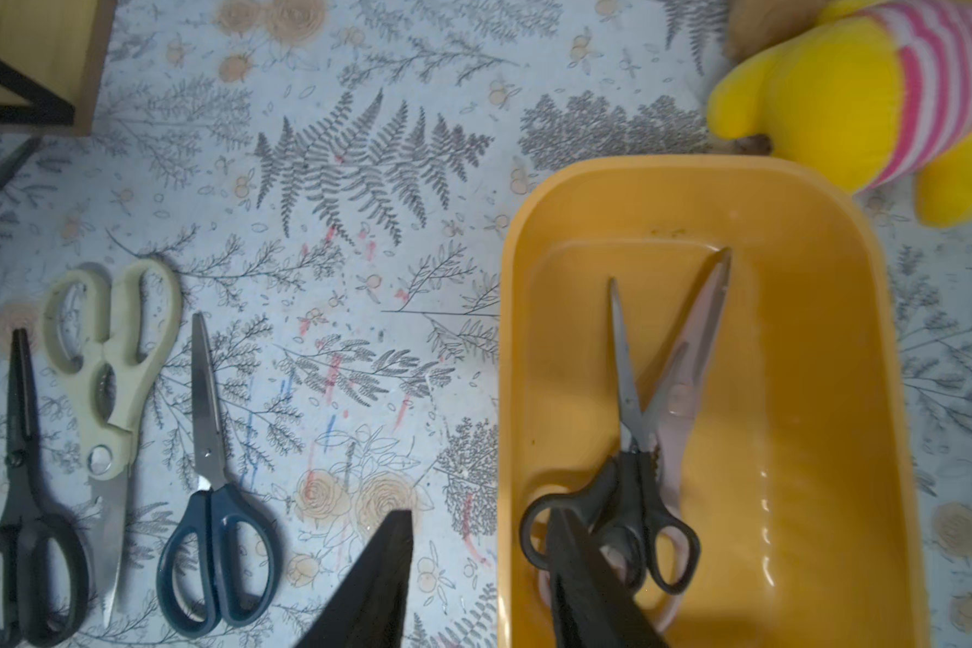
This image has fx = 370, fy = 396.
(1) Report the depth value at the yellow toy. (in cm) Round it. Don't use digits.
Solution: sixteen centimetres
(2) So how far away from us is the black scissors @ (621, 507) in this picture? (in cm) Round it. Don't use digits.
Solution: eighteen centimetres
(3) From the wrist cam's point of view, where is the yellow toy relative to the gripper's aim, horizontally and vertically? (in cm) Round it. Don't use digits.
Solution: right: seventeen centimetres and up: ten centimetres
